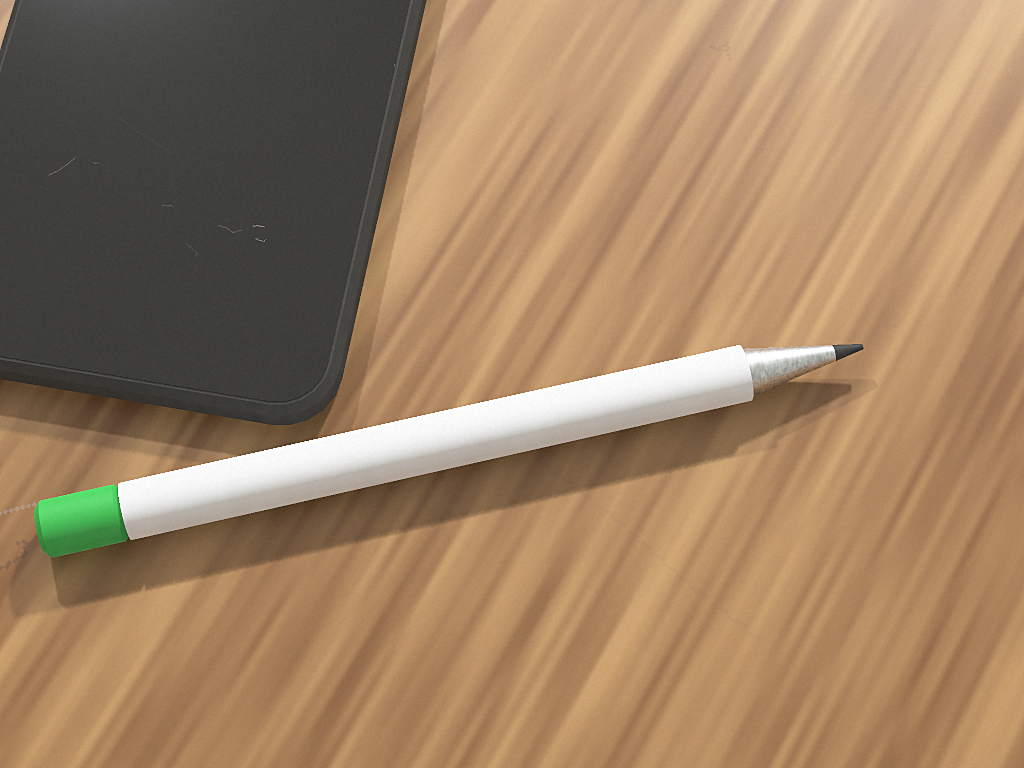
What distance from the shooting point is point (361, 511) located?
13.66 inches

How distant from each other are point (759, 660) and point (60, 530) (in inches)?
4.76

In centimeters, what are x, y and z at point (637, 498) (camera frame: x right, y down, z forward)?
(2.2, 2.0, 34.8)

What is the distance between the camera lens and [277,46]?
370 millimetres

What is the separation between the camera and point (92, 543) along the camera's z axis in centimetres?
33.8

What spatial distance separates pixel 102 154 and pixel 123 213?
0.013m

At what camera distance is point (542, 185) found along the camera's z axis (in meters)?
0.369

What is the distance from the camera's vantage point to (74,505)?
33.7 centimetres

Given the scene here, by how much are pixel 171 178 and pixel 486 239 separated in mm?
59

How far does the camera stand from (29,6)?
1.226 feet

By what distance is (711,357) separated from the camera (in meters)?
0.347

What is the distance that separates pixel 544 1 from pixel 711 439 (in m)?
0.094

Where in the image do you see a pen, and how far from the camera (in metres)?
(419,445), 0.341 metres

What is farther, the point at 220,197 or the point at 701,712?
the point at 220,197

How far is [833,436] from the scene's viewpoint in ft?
1.154

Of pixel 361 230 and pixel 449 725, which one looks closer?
pixel 449 725

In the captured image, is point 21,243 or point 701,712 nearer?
point 701,712

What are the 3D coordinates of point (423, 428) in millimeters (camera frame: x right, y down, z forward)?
(-15, 8, 342)
